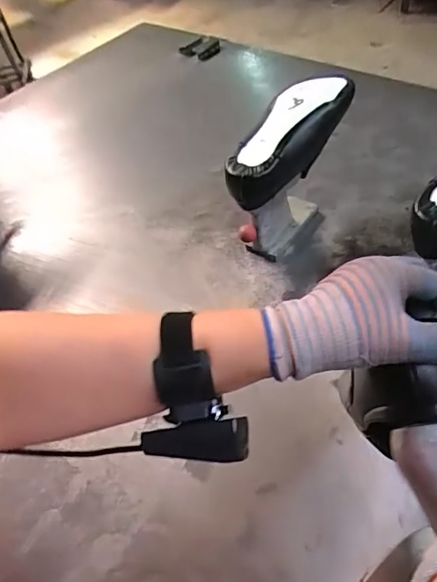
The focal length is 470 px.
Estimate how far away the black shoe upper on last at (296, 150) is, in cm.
72.3
